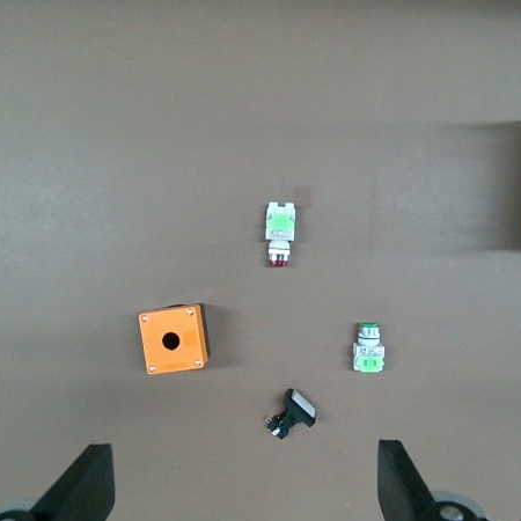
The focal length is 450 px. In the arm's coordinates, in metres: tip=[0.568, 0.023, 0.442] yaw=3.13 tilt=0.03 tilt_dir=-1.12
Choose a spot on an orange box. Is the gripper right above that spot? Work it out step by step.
Orange box: at (174, 330)
Going straight down, the gripper lands at: (274, 308)
Error right in the picture ≈ -0.123 m
Error up in the picture ≈ -0.017 m
Picture right, in the arm's axes = (cos(yaw), sin(yaw)) = (cos(3.13), sin(3.13)) = (-1.000, 0.012)
Picture up, in the arm's axes = (-sin(yaw), cos(yaw)) = (-0.012, -1.000)
Move = error right × picture right + error up × picture up = -0.123 × (-1.000, 0.012) + (-0.017) × (-0.012, -1.000) = (0.123, 0.016) m
Goal = tip + move = (0.568, 0.023) + (0.123, 0.016) = (0.691, 0.039) m
Distance to move = √(0.123² + 0.016²) = 0.124 m
Lined up (within 0.02 m)? 0.124 ≥ 0.02, so no
